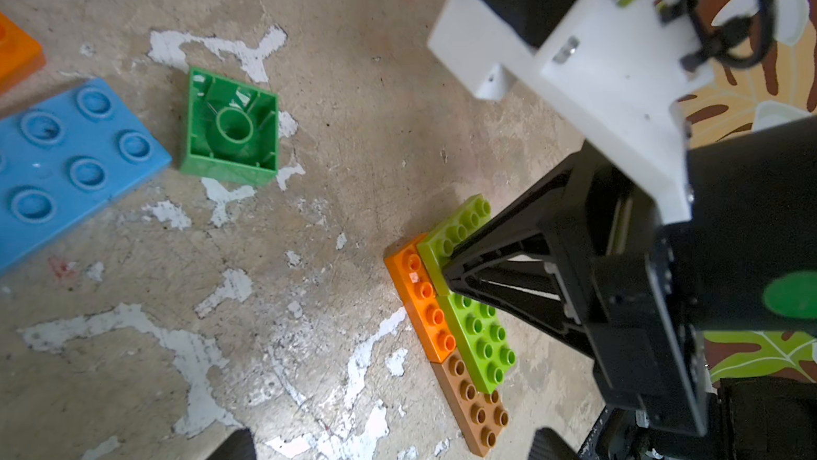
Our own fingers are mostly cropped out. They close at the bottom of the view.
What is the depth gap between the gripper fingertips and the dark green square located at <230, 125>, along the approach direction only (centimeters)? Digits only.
8
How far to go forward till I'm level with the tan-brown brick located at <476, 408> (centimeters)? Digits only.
8
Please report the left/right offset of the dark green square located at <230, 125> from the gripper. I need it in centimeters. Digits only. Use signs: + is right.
-6
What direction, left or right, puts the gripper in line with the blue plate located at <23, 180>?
left
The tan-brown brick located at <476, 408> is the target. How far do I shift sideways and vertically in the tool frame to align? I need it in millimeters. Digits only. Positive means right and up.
[47, -85]
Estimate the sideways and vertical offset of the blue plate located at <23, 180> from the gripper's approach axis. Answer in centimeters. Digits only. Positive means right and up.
[-11, 6]
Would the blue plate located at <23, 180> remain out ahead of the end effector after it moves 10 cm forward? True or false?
false
